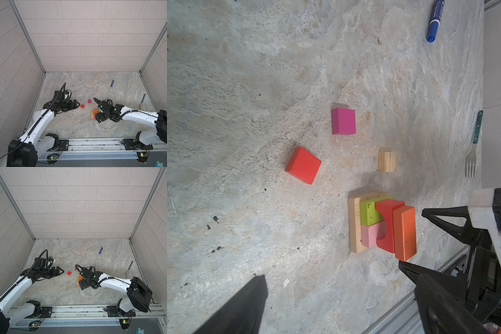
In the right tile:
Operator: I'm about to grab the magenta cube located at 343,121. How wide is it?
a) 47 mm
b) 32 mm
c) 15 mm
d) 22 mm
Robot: b
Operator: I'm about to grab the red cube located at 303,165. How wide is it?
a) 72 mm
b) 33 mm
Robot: b
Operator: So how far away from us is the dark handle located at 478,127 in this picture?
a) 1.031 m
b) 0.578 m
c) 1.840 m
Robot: b
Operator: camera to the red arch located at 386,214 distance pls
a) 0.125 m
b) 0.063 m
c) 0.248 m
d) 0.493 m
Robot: c
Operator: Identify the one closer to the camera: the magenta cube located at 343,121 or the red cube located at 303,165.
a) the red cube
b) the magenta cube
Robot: a
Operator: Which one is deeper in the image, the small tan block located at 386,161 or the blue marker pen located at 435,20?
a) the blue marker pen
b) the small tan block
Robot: a
